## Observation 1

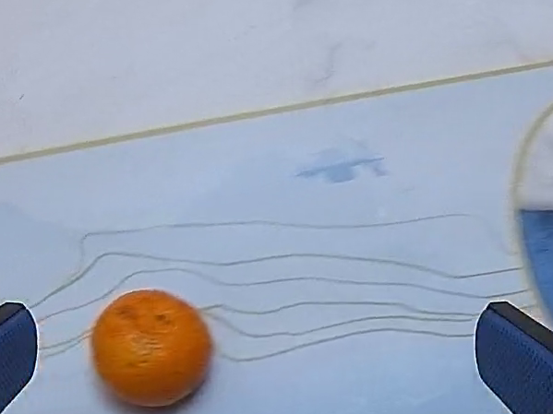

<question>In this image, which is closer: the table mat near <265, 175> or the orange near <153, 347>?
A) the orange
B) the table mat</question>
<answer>A) the orange</answer>
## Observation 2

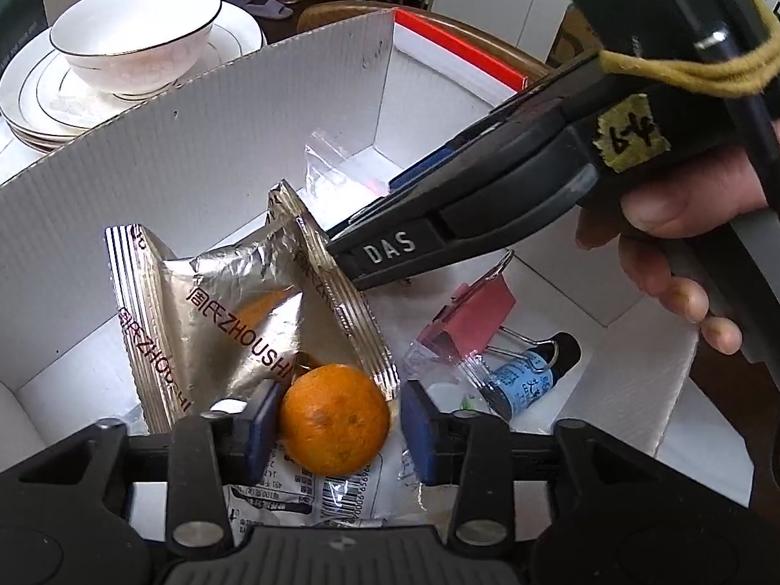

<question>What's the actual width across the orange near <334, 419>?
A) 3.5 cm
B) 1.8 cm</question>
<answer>A) 3.5 cm</answer>
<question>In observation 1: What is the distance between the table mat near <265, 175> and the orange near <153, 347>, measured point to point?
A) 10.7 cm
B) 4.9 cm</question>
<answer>A) 10.7 cm</answer>
